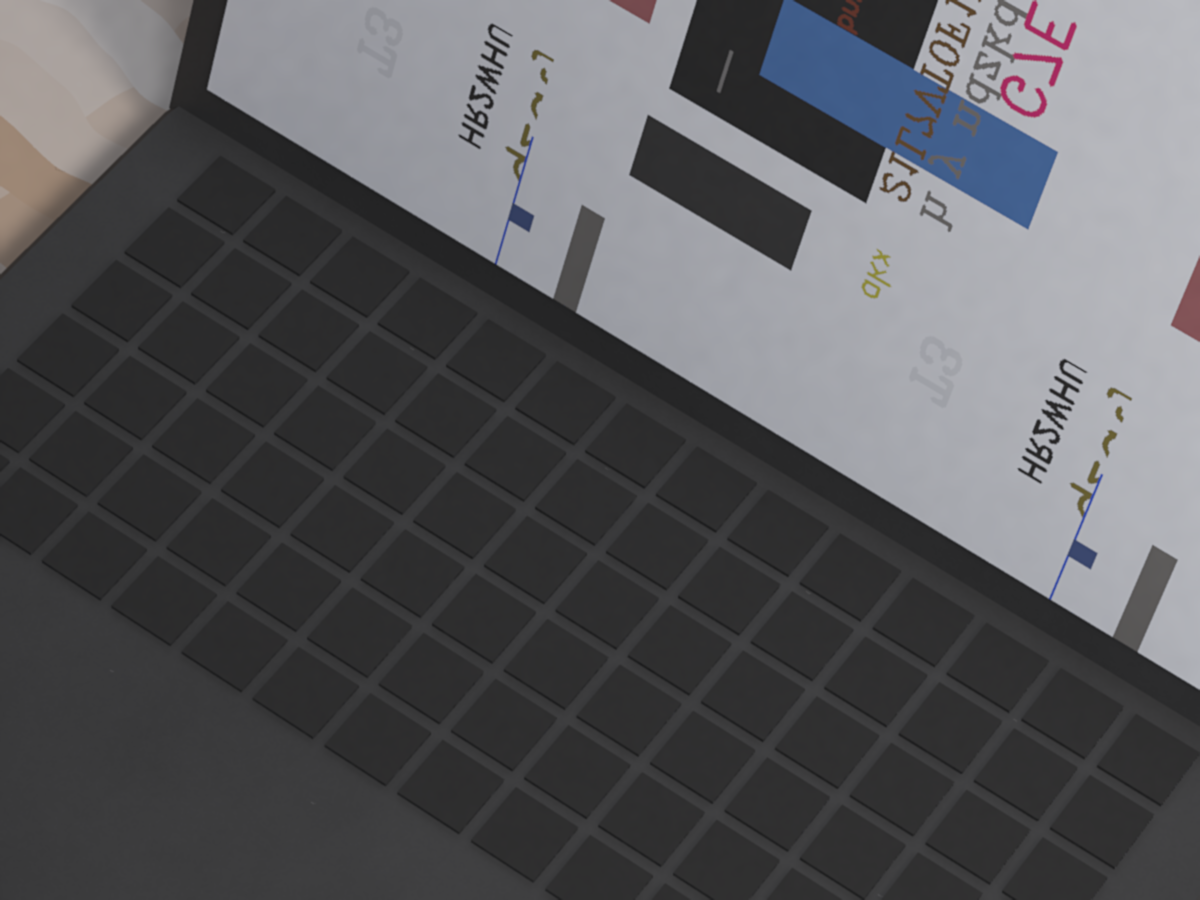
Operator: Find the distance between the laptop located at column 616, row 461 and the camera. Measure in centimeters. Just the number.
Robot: 98.3
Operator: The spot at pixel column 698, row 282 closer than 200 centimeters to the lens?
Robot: yes
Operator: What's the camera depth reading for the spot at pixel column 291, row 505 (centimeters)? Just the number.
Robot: 97.1
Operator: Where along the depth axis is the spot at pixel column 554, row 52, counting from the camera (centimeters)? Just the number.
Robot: 96.6
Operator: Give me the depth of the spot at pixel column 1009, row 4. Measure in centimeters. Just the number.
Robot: 89.7
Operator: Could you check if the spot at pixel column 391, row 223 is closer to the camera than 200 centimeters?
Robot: yes
